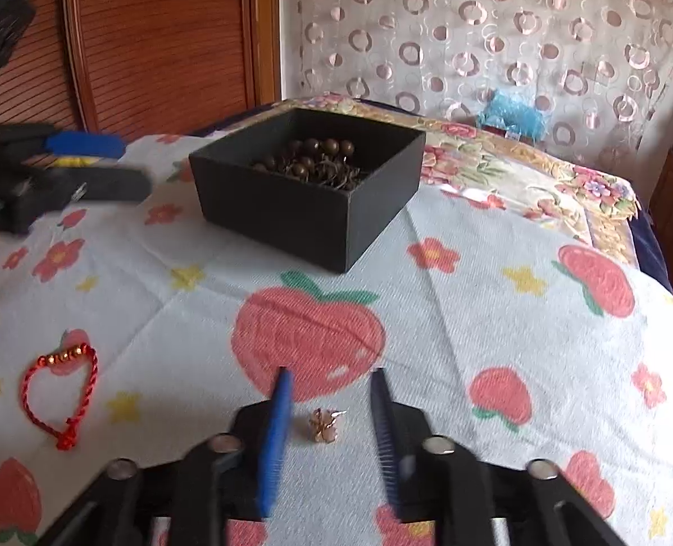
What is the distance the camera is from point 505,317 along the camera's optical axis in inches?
7.30

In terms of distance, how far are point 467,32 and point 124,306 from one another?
80.45 inches

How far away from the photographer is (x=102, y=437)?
124mm

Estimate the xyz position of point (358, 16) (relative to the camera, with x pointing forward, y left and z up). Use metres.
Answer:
(1.654, -0.138, 1.545)

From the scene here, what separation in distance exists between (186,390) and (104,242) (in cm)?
17.0

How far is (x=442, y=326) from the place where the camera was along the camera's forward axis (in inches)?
7.10

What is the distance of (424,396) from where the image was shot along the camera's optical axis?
5.87 inches

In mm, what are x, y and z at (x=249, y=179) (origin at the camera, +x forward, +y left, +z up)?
(198, 52, 56)

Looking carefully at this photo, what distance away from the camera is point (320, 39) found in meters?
1.85

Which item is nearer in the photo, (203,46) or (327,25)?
(203,46)

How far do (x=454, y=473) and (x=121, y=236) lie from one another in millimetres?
281

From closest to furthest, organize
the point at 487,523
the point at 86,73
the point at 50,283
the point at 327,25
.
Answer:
the point at 487,523 < the point at 50,283 < the point at 86,73 < the point at 327,25

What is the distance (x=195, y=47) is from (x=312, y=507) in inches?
49.85

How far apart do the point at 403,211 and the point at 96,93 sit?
3.059 ft

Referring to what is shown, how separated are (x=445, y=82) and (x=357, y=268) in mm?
1961

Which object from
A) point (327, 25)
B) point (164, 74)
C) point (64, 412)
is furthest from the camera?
point (327, 25)

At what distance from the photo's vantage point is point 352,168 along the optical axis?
27.0 centimetres

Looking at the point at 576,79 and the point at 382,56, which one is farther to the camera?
the point at 382,56

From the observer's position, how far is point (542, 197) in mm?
882

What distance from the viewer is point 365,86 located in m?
1.94

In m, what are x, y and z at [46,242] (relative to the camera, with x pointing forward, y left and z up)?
(0.244, 0.277, 0.035)

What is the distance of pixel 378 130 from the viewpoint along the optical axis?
26.4 centimetres

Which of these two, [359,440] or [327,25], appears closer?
[359,440]
